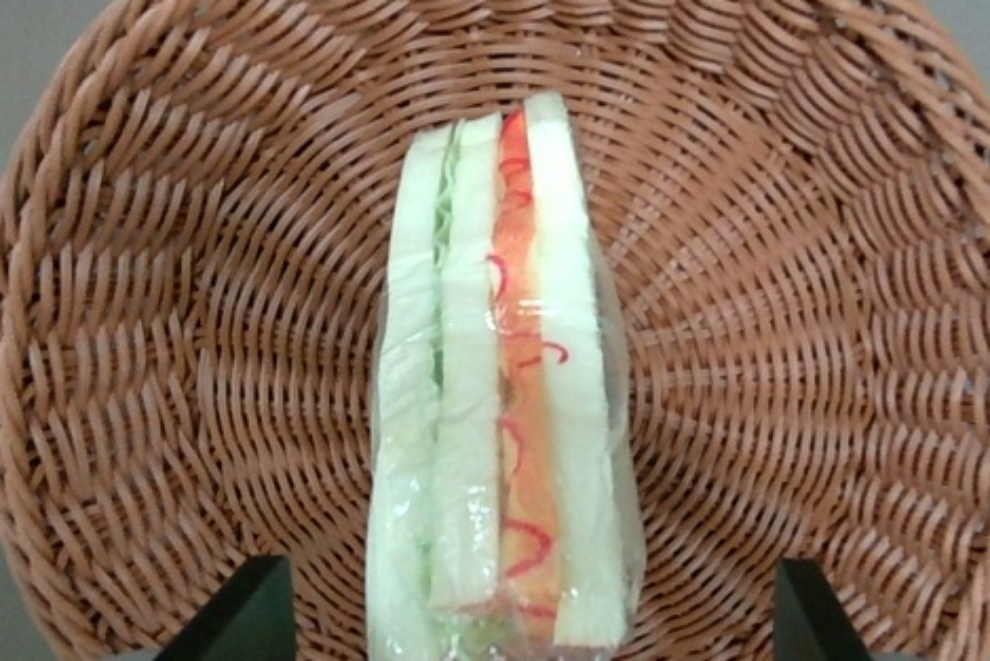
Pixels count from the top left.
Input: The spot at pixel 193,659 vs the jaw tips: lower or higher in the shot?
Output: lower
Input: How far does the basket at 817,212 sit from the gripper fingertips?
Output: 14.5 centimetres
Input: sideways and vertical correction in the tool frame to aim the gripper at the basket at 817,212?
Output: right by 8.0 centimetres; up by 6.6 centimetres
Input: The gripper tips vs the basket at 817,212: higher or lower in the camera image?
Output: lower
